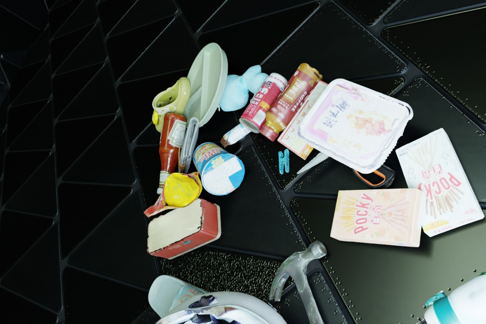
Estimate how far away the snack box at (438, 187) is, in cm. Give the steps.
Edge pixels: (416, 139), (456, 228)
Actual span ≈ 15.2 cm
Apparent span = sqrt((456 - 416)^2 + (228 - 139)^2) = 98 px
Focal length ≈ 420 px
Distance = focal length * actual span / apparent span = 420 * 15.2 / 98 = 65.1 cm
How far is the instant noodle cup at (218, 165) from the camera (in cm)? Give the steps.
Edge pixels: (214, 142), (214, 195)
Actual span ≈ 11.7 cm
Apparent span = 195 - 142 = 53 px
Distance = focal length * actual span / apparent span = 420 * 11.7 / 53 = 92.7 cm
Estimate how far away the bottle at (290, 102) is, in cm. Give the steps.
Edge pixels: (314, 68), (264, 136)
Actual span ≈ 18.0 cm
Apparent span = sqrt((314 - 264)^2 + (136 - 68)^2) = 84 px
Distance = focal length * actual span / apparent span = 420 * 18.0 / 84 = 90.0 cm
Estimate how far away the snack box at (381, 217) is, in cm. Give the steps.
Edge pixels: (333, 214), (421, 222)
Actual span ≈ 14.3 cm
Apparent span = sqrt((421 - 333)^2 + (222 - 214)^2) = 88 px
Distance = focal length * actual span / apparent span = 420 * 14.3 / 88 = 68.2 cm
